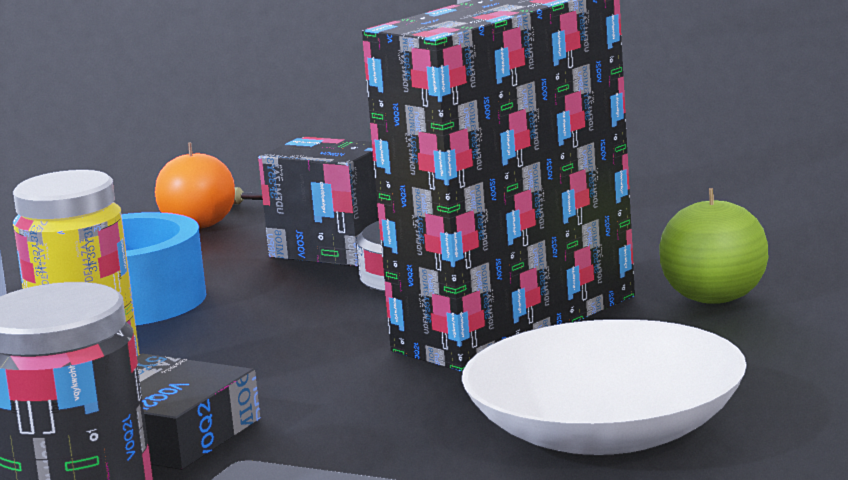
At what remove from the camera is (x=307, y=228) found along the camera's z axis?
4.870 feet

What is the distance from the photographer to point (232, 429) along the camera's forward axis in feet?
3.913

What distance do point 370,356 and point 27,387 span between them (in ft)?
0.970

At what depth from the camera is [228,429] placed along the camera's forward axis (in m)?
1.189

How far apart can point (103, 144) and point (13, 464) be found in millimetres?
818

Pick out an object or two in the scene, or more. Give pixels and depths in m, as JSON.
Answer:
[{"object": "box", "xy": [318, 199], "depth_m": 1.472}]

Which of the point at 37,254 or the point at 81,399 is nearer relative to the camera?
the point at 81,399

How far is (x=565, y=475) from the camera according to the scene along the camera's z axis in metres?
1.108

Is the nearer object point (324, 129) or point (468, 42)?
point (468, 42)

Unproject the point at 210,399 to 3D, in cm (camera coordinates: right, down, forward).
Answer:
(-11.8, 8.9, 117.2)

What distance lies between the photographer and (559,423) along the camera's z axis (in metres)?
1.085

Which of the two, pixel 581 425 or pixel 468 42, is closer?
pixel 581 425

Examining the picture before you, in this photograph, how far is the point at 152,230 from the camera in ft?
4.793

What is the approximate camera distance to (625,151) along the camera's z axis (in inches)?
52.64

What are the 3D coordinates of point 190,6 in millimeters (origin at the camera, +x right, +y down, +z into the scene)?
(-272, -272, 2459)

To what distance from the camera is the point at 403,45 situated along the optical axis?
4.011ft

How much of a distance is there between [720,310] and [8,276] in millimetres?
520

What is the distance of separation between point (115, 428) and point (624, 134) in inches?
16.39
